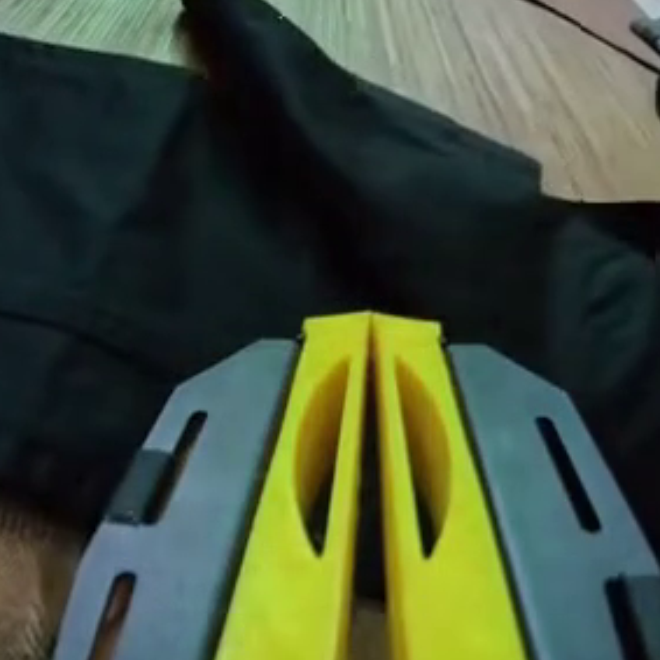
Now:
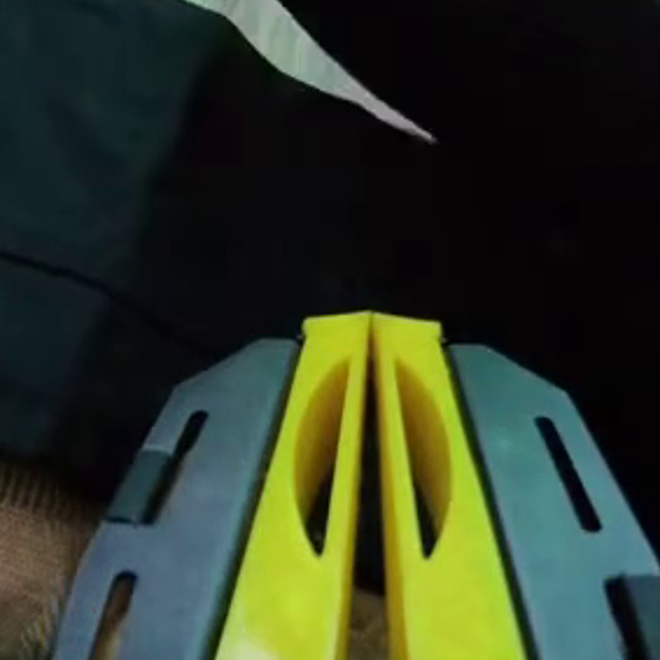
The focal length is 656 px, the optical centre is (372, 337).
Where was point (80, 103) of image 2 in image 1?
[51, 169]
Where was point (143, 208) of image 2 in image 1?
[109, 254]
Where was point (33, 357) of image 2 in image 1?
[3, 395]
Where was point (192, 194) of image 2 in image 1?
[158, 235]
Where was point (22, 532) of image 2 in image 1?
out of view
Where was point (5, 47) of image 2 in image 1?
out of view
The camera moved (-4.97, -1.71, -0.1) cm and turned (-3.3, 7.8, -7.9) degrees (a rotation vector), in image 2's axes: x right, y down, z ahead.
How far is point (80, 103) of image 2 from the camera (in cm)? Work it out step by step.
In image 1: (51, 169)
Lens distortion: too large to triangulate
Depth by eye ≈ 25.8 cm
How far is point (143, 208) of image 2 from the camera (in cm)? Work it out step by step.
In image 1: (109, 254)
Lens distortion: too large to triangulate
Depth by eye ≈ 24.7 cm
